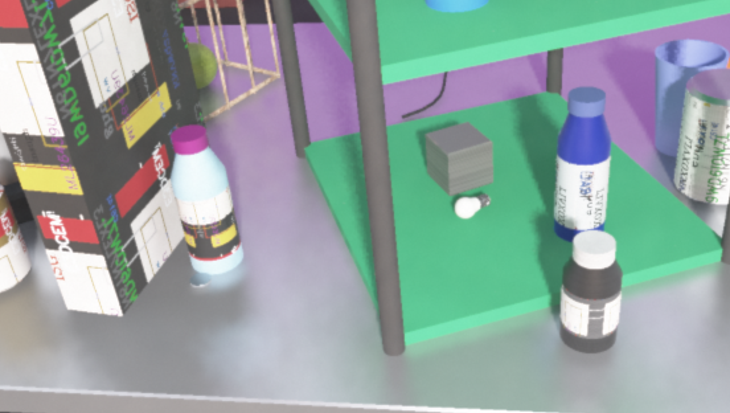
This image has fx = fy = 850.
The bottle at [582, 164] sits 698 millimeters from the camera.
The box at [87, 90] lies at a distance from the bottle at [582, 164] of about 402 millimeters.
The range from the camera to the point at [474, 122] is 943 millimeters.
